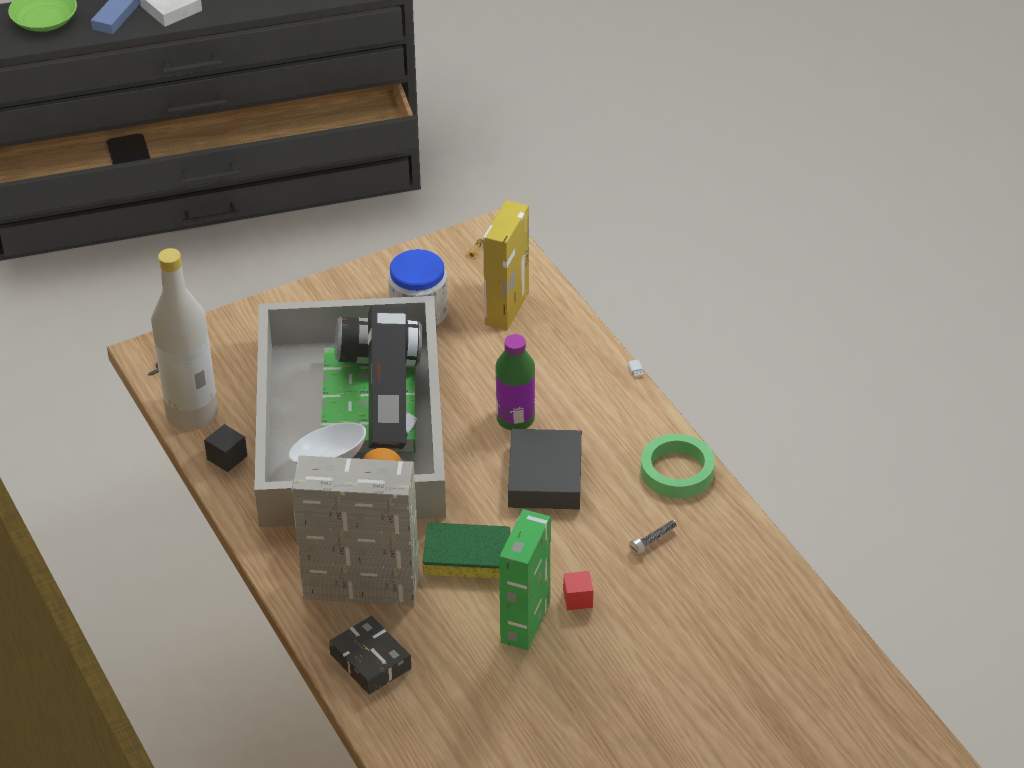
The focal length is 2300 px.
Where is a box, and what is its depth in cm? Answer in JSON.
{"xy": [356, 529], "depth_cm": 299.3}
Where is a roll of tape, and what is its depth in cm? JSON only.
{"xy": [677, 446], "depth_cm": 328.6}
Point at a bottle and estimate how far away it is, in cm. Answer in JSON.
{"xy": [515, 385], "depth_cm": 326.5}
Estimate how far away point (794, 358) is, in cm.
434.4
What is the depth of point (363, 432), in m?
3.23
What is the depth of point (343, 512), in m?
2.97
